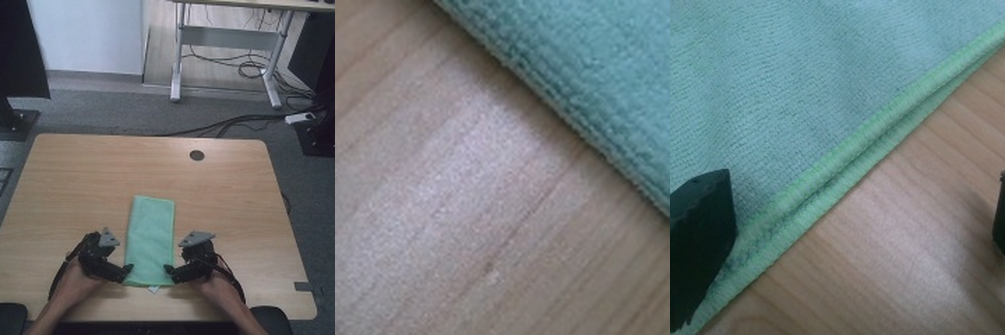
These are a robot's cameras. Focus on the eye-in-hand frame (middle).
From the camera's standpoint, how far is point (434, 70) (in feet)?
0.365

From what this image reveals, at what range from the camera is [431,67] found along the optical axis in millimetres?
112

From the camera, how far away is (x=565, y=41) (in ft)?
0.307

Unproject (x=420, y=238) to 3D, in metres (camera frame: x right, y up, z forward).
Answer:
(-0.014, -0.012, 0.099)

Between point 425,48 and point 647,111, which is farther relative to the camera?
point 425,48

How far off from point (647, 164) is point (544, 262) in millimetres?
24

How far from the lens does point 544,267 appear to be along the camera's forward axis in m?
0.098

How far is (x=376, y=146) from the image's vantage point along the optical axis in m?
0.105

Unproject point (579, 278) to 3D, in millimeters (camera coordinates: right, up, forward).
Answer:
(13, -19, 98)

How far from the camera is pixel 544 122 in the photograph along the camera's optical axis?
0.108m

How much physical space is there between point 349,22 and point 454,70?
2.4 centimetres

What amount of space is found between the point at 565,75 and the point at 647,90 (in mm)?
13

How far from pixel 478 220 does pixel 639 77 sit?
36 millimetres

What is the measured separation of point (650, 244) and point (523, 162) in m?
0.027

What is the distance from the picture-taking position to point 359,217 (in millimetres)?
101

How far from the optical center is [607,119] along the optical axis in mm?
92

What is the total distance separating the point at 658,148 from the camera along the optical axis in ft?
0.298

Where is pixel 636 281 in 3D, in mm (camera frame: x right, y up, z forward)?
(23, -19, 98)
